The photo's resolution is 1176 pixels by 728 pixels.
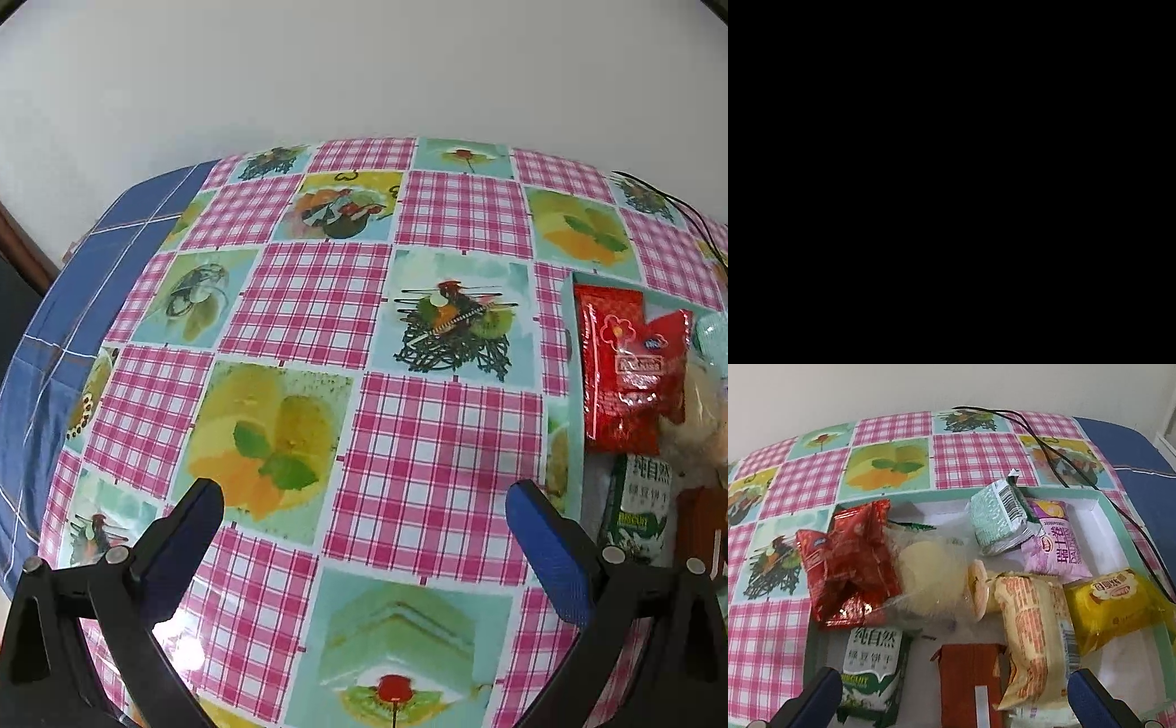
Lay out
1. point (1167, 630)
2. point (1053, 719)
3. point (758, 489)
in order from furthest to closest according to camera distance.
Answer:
point (758, 489) → point (1167, 630) → point (1053, 719)

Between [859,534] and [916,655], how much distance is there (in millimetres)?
99

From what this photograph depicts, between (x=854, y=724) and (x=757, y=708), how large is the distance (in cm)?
10.1

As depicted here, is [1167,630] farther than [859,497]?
No

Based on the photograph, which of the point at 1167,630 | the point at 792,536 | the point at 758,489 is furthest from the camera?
the point at 758,489

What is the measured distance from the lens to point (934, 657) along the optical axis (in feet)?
0.589

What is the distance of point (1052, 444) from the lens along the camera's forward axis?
36.9 cm

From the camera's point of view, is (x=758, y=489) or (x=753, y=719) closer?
(x=753, y=719)

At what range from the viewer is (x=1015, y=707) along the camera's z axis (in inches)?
5.04

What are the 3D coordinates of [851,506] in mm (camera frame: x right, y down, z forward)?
(-103, -43, 266)

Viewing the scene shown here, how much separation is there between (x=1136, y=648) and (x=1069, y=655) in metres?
0.107

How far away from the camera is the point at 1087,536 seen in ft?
0.863

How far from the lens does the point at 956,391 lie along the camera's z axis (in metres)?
0.418

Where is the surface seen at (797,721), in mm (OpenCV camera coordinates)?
(-49, 52, 61)

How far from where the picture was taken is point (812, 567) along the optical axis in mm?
172

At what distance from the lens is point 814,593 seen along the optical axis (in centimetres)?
17.4

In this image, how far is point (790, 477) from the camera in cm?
34.4

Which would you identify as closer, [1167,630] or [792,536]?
[1167,630]

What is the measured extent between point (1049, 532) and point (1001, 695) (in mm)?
133

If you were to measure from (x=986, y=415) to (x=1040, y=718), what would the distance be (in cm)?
42.7

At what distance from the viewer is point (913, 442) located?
368 mm

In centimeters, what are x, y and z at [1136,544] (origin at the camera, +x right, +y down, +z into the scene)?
(20.0, -1.0, 25.0)

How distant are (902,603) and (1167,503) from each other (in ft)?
1.296
